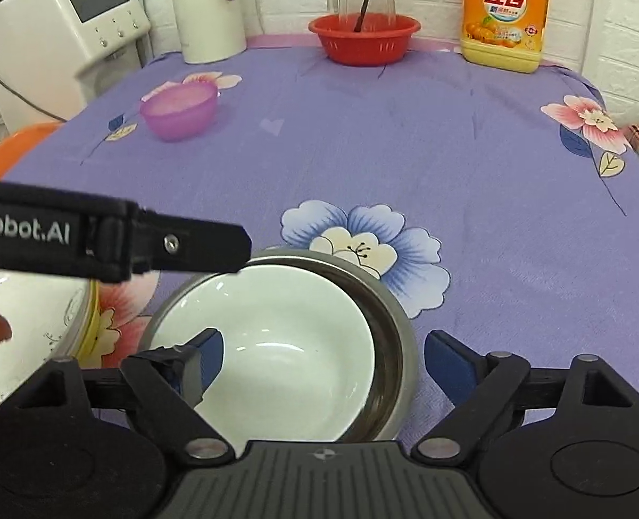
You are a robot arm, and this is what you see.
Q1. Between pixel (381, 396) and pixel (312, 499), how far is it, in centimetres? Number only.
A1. 12.7

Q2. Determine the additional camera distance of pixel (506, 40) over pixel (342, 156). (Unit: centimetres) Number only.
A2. 12.7

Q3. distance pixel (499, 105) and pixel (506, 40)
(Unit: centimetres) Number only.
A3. 17.2

